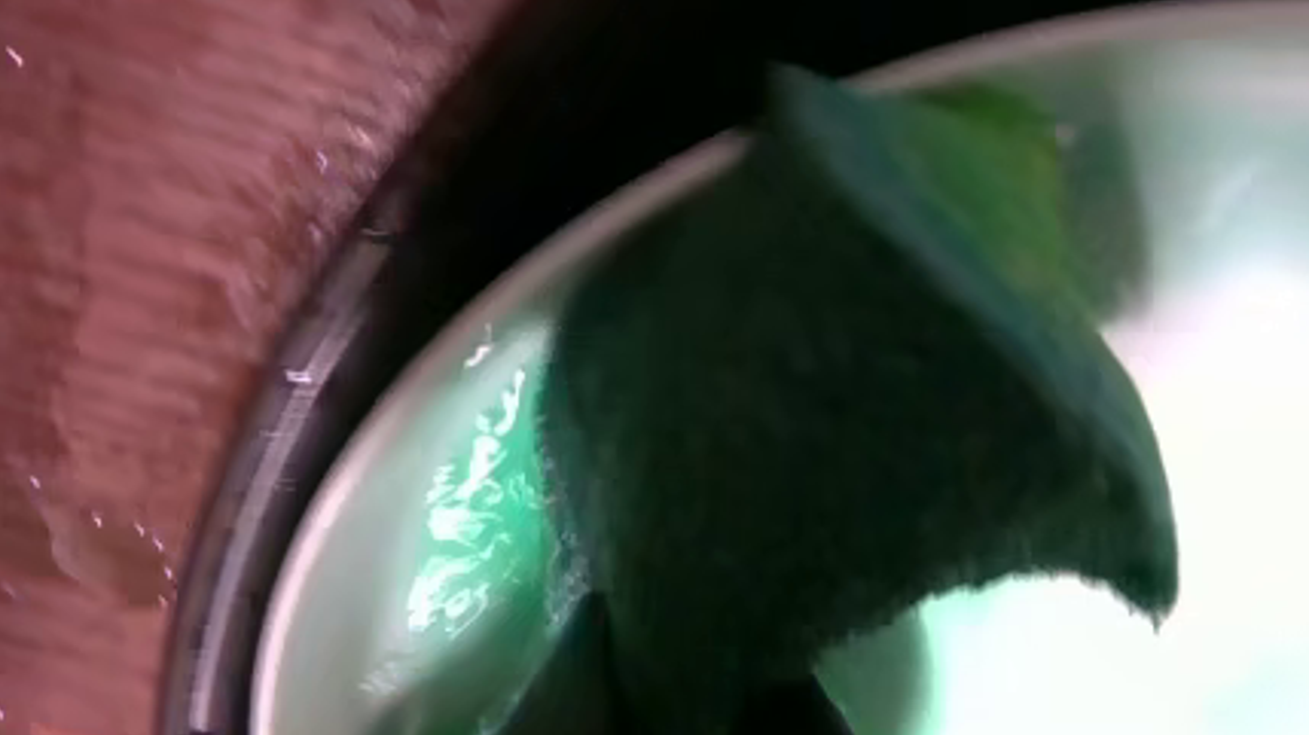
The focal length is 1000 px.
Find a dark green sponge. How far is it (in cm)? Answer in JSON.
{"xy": [843, 431], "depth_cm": 7.8}
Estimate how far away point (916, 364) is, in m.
0.077
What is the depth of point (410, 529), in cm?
10.9
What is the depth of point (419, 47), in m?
0.096
